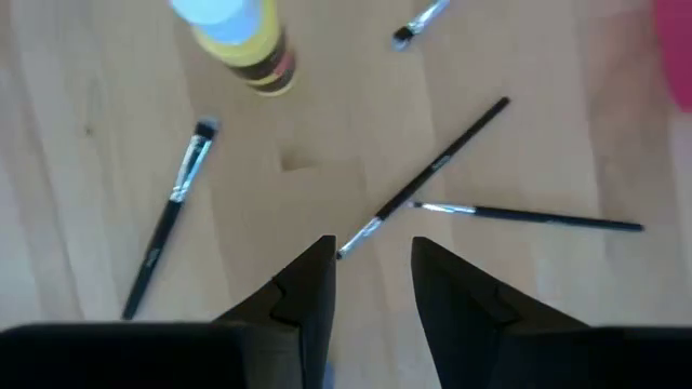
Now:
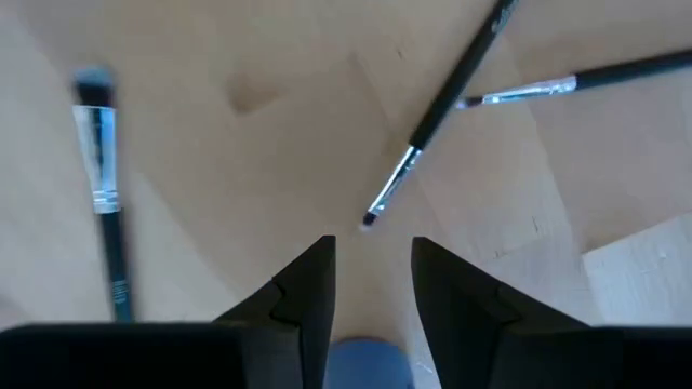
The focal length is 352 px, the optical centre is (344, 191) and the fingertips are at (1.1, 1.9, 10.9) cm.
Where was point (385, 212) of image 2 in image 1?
[348, 255]
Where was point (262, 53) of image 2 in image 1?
[309, 140]
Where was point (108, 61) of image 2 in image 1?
[222, 115]
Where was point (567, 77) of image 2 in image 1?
[471, 207]
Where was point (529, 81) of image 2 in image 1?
[450, 203]
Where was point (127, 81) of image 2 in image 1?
[226, 130]
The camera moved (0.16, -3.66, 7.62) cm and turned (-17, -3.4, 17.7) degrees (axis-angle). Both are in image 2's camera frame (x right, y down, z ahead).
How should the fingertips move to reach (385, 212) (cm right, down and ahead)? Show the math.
In image 1: (348, 255)
Lens distortion: small
Corrected for the turn = (348, 255) rotated by (17, 3.4, -17.7) degrees = (372, 144)
Shift in y = 144 - 212 = -68 px
Pixels from centre = 144 - 191 = -47 px
Depth = (focal length × move down - pixels from centre × move ahead) / shift = (352 × (-3.66) - (-47) × 7.62) / (-68) = (-1288.32 - (-358.14)) / (-68) = -930.18 / (-68) = 13.7 cm
Right of the camera = (x - centre x) × depth / focal length = (385 - 344) × 13.7 / 352 = 1.6 cm
Down from the camera = (y - centre y) × depth / focal length = (212 - 191) × 13.7 / 352 = 0.8 cm
Offset = (right, down, depth) - fingertips = (1.6, 0.8, 13.7) - (1.1, 1.9, 10.9) = (0.5, -1.1, 2.8) cm
Between the fingers? no
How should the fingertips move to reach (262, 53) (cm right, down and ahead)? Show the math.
In image 1: (309, 140)
Lens distortion: small
Corrected for the turn = (309, 140) rotated by (17, 3.4, -17.7) degrees = (296, 39)
Shift in x = 296 - 262 = 34 px
Pixels from centre = 296 - 344 = -48 px
Depth = (focal length × move right - pixels from centre × move ahead) / shift = (352 × 0.16 - (-48) × 7.62) / 34 = (56.32 - (-365.76)) / 34 = 422.08 / 34 = 12.4 cm
Right of the camera = (x - centre x) × depth / focal length = (262 - 344) × 12.4 / 352 = -2.9 cm
Down from the camera = (y - centre y) × depth / focal length = (53 - 191) × 12.4 / 352 = -4.9 cm
Offset = (right, down, depth) - fingertips = (-2.9, -4.9, 12.4) - (1.1, 1.9, 10.9) = (-4.0, -6.8, 1.5) cm
Between the fingers? no
